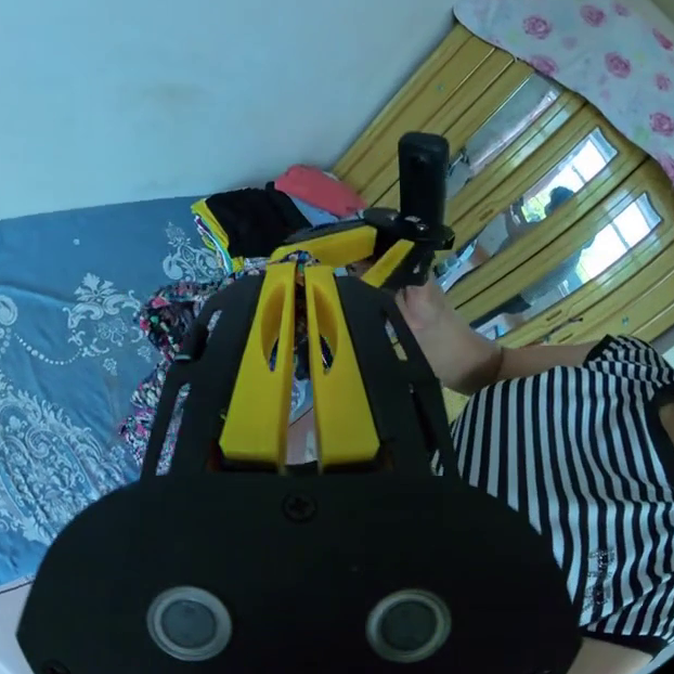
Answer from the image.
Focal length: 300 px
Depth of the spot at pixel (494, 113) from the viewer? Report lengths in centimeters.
138 cm
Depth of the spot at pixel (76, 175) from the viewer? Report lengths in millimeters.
804 mm
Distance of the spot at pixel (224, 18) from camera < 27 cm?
No
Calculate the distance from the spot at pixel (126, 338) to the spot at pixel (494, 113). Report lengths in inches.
91 in
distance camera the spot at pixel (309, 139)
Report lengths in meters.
1.61 m
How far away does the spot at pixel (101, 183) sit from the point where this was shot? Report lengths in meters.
0.94 m
